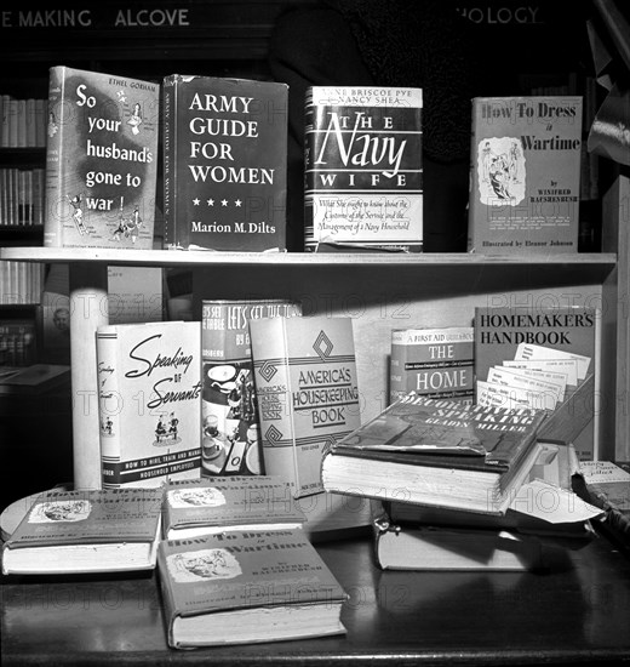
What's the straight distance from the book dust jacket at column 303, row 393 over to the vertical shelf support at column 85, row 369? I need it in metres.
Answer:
I'd say 0.256 m.
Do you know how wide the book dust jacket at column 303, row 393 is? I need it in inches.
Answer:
The book dust jacket at column 303, row 393: about 4.7 in.
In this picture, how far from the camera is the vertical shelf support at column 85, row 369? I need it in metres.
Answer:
About 1.414 m.
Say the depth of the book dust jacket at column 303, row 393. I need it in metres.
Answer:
Estimated at 1.416 m.
